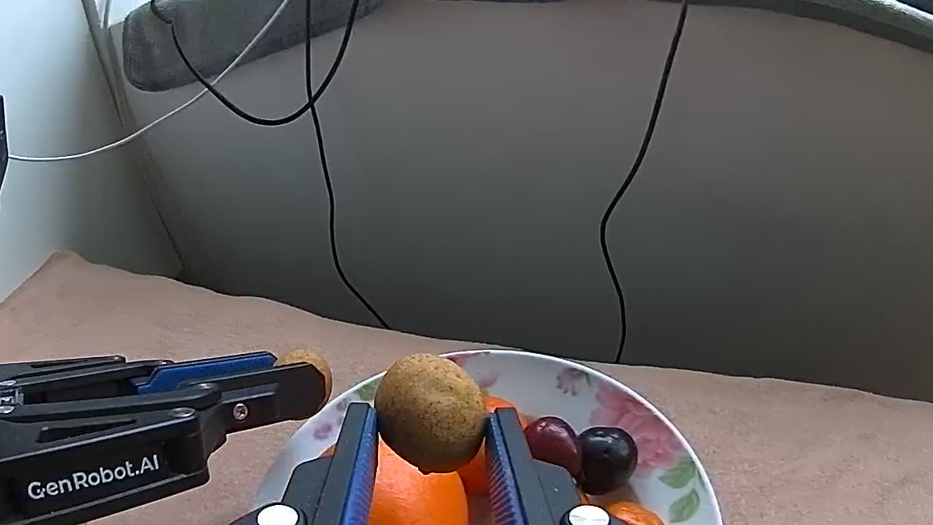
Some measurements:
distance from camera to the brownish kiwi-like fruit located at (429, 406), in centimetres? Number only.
10.9

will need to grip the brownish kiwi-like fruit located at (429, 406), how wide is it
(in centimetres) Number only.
2.7

